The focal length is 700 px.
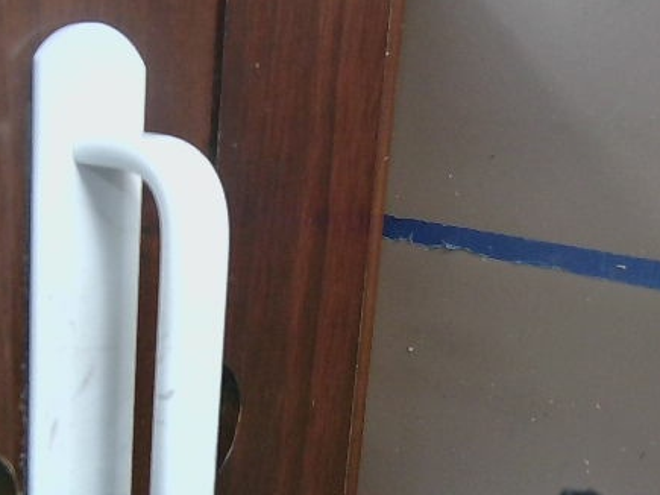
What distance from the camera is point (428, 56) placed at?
0.904 ft

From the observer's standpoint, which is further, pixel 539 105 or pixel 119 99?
pixel 539 105

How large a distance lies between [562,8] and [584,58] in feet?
0.06

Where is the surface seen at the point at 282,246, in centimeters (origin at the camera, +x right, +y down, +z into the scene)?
(-1.5, 0.0, 22.4)

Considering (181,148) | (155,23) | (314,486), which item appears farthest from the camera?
(314,486)

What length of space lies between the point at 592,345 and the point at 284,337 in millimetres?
110

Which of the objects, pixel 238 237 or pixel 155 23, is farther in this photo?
pixel 238 237

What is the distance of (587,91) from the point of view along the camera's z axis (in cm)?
24.8

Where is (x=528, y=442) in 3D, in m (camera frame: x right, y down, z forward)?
(0.074, 0.073, 0.267)

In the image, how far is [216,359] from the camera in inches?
5.45

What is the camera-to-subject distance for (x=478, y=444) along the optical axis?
0.28 metres

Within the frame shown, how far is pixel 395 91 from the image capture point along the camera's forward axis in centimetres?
28.1

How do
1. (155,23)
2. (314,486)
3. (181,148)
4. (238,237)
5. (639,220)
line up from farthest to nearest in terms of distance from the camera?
(314,486), (639,220), (238,237), (155,23), (181,148)

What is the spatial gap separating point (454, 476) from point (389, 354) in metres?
0.05

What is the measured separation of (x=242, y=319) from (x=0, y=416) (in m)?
0.08

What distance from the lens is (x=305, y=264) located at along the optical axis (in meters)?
0.24

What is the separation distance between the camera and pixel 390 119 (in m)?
0.28

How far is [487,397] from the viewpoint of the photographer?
0.27 metres

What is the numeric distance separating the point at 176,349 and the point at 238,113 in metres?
0.08

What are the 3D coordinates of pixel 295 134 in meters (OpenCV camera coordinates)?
(-0.011, -0.035, 0.220)

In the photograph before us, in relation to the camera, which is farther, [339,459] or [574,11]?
[339,459]

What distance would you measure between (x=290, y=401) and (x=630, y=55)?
0.16 meters

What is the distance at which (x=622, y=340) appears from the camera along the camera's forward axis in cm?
24.9
